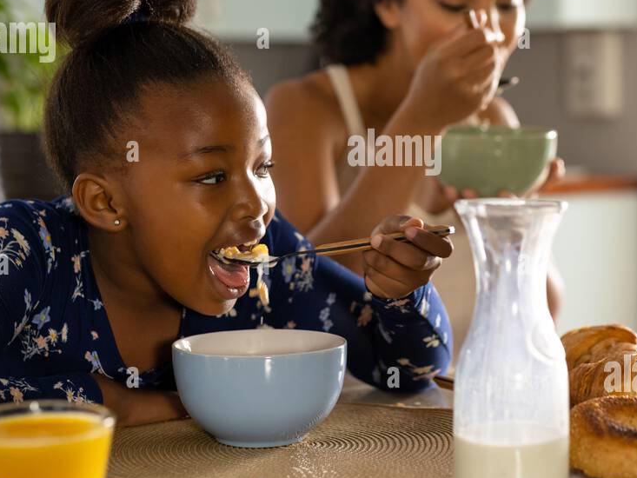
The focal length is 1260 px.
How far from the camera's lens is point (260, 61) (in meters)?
4.71

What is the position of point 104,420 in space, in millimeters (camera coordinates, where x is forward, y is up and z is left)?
(810, -114, 135)

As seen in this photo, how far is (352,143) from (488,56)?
404 mm

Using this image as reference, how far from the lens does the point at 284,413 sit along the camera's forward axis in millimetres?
1055

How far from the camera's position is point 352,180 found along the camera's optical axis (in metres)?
2.24

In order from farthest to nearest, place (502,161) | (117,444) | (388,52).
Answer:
(388,52) > (502,161) > (117,444)

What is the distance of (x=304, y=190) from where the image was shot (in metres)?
2.08

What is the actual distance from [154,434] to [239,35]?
3.37 metres

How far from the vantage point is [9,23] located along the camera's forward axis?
259 centimetres

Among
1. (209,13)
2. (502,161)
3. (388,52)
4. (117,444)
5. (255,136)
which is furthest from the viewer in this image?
(209,13)

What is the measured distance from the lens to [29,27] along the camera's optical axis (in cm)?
247

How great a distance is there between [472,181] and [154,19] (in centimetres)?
53

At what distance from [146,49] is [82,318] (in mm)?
286

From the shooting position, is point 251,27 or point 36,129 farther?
point 251,27

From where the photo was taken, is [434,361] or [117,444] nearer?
[117,444]

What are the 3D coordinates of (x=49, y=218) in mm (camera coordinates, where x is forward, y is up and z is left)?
(1331, 22, 280)

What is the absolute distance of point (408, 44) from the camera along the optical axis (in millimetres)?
2132

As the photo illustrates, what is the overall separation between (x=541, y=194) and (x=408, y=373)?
1905 millimetres

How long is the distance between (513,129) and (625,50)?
6.78 ft

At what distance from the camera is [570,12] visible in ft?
11.4

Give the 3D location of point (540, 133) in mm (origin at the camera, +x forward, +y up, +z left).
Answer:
(1684, 143, -301)

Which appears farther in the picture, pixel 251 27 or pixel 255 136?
pixel 251 27

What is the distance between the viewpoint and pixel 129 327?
4.44ft
